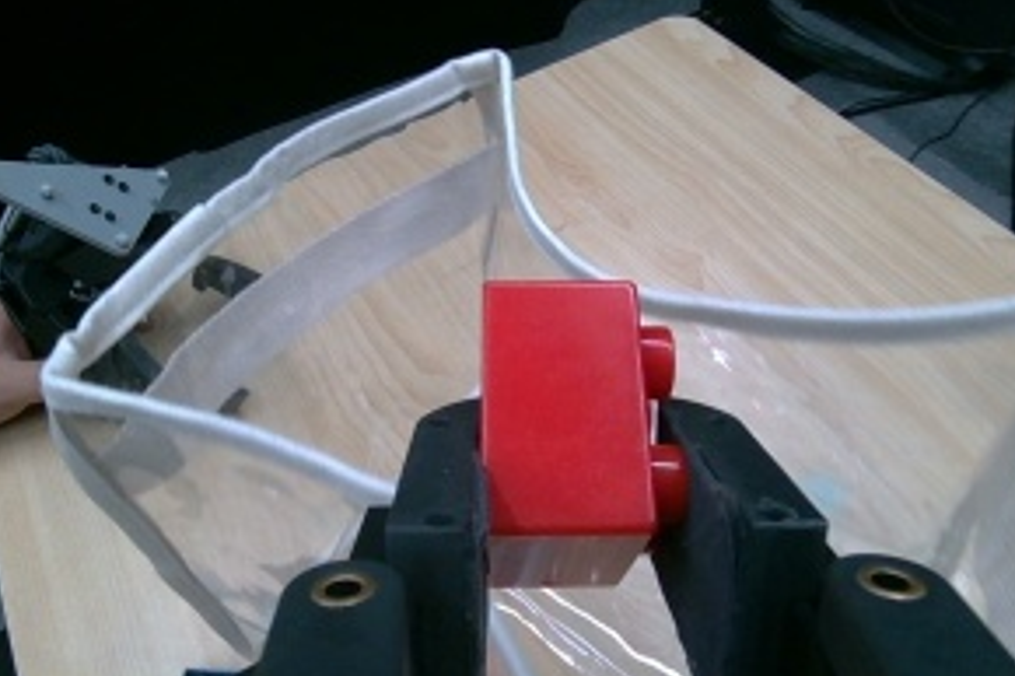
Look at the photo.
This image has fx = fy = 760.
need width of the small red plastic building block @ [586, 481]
2.1 cm.
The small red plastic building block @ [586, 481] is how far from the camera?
9.4 cm.
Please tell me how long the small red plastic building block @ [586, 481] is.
4.3 cm.
